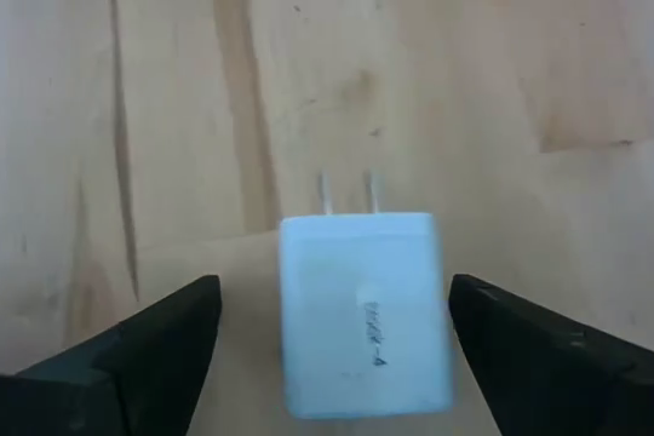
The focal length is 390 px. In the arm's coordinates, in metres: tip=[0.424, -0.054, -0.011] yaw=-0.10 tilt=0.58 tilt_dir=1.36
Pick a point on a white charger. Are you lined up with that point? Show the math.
White charger: at (365, 313)
Where the gripper would land: (337, 289)
Error right in the picture ≈ 0.003 m
Error up in the picture ≈ -0.006 m
Picture right, in the arm's axes = (cos(yaw), sin(yaw)) = (cos(-0.10), sin(-0.10)) = (0.995, -0.100)
Picture up, in the arm's axes = (-sin(yaw), cos(yaw)) = (0.100, 0.995)
Move = error right · picture right + error up · picture up = 0.003 · (0.995, -0.100) + (-0.006) · (0.100, 0.995) = (0.002, -0.006) m
New position = tip + move = (0.424, -0.054) + (0.002, -0.006) = (0.426, -0.060) m
Length of the move = √(0.002² + (-0.006)²) = 0.006 m
Lined up (within 0.02 m)? 0.006 < 0.02, so yes
